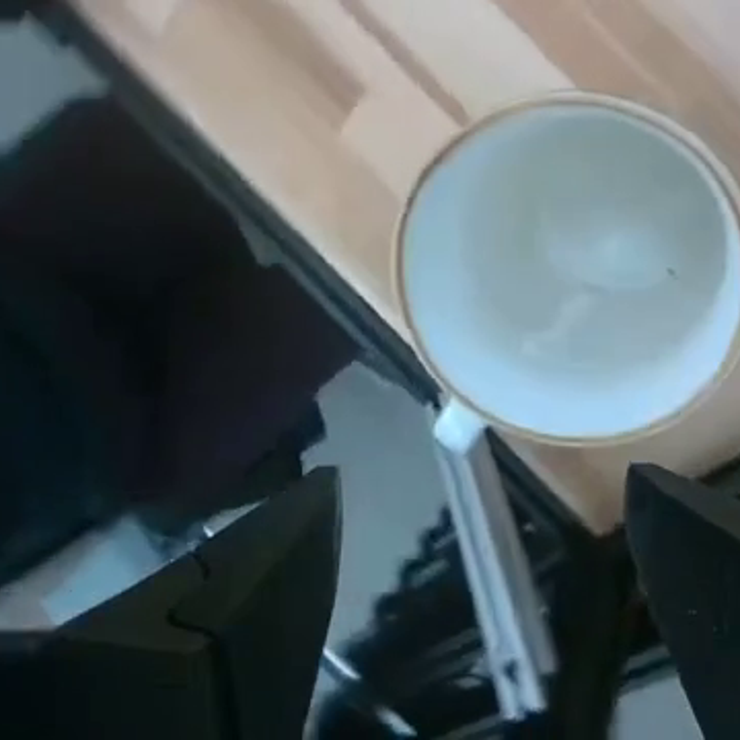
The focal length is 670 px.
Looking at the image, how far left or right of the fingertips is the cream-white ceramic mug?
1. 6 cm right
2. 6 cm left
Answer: 1. 6 cm right
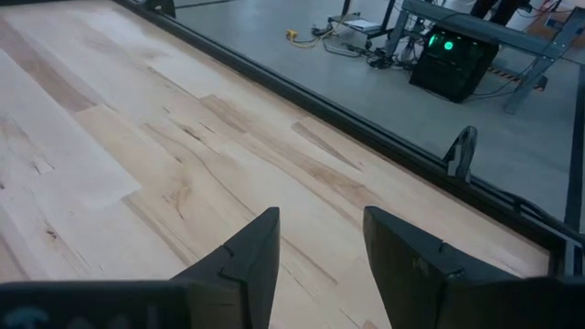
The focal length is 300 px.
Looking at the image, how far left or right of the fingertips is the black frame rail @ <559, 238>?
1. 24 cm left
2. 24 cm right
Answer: 2. 24 cm right
